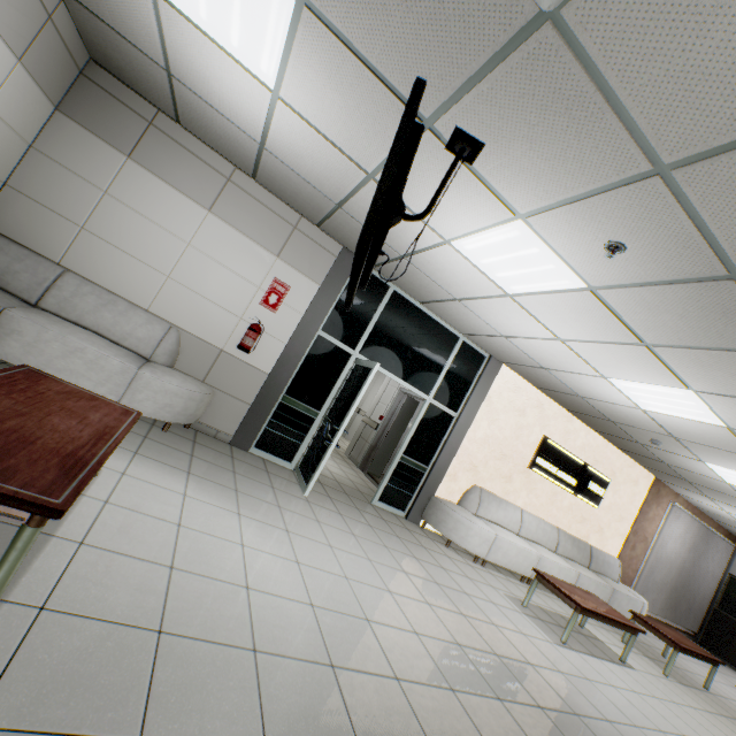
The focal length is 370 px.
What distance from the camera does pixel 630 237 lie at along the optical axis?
2506mm

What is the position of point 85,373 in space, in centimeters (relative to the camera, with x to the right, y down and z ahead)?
(-284, 5, 370)

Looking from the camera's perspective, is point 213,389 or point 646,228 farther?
point 213,389

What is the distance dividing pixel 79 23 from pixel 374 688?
609 cm

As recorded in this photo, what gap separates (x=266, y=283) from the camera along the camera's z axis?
202 inches

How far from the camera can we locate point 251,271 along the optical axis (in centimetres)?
504

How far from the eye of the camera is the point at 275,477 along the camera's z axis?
484 centimetres

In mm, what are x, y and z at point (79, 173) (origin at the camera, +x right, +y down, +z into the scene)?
(-3306, -2237, 4223)

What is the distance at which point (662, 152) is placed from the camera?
1885 mm

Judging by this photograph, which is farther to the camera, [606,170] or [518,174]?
[518,174]

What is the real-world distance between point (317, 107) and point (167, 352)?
3244 mm

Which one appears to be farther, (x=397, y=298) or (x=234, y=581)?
(x=397, y=298)

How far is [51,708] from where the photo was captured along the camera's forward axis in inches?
49.7

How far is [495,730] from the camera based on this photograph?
2.37m

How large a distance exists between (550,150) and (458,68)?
2.33ft

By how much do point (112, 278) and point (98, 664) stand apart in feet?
13.9

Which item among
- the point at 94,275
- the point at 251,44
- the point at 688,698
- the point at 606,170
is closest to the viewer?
the point at 606,170

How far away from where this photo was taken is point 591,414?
22.6ft

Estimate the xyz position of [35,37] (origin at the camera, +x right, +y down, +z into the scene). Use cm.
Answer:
(-300, -298, 332)

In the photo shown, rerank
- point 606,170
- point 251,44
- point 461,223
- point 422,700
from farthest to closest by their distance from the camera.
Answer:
1. point 461,223
2. point 251,44
3. point 422,700
4. point 606,170

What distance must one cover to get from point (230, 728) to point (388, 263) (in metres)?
4.79

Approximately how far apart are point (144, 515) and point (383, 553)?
2704mm

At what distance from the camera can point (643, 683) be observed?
4789 millimetres
